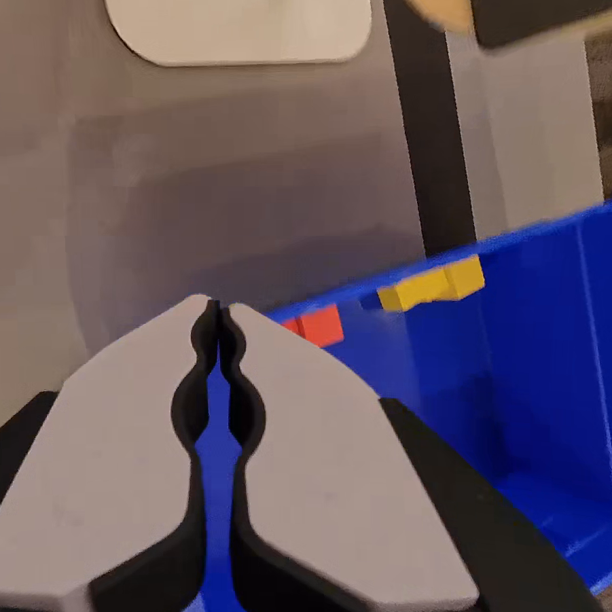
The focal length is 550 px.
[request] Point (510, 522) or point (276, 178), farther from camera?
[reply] point (276, 178)
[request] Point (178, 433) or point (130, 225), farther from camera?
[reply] point (130, 225)
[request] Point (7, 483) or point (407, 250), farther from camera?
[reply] point (407, 250)
